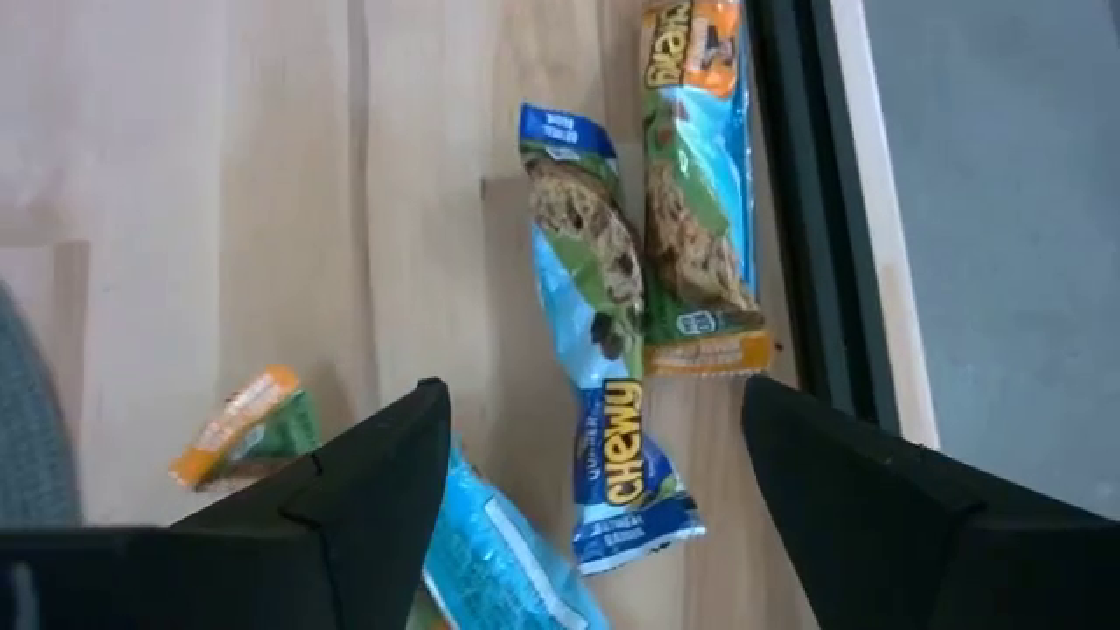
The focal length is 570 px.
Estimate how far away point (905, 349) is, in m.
0.171
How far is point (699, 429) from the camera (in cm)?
17.6
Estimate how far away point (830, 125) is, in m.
0.177
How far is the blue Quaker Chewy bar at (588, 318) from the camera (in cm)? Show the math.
Physical size ≈ 13.0 cm
Edge pixels: (540, 109), (643, 556)
Size in the image = √((643 - 540)² + (556 - 109)²) = 459 px
Depth = focal length · physical size / size in the image = 570 · 13.0 / 459 = 16.1 cm
